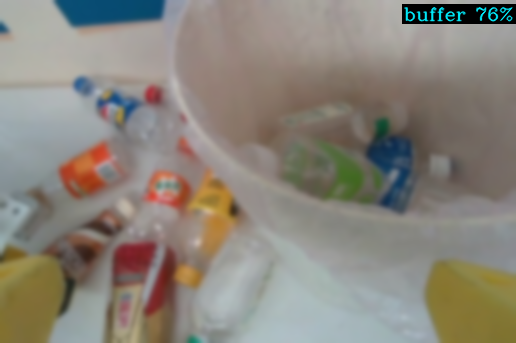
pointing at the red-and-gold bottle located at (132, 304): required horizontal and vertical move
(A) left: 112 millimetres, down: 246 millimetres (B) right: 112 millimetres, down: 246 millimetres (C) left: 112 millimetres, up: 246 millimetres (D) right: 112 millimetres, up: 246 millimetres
(A)
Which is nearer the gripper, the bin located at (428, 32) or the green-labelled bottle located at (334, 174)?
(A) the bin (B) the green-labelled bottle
(B)
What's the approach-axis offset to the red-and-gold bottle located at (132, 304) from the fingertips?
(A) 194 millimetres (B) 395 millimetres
(A)
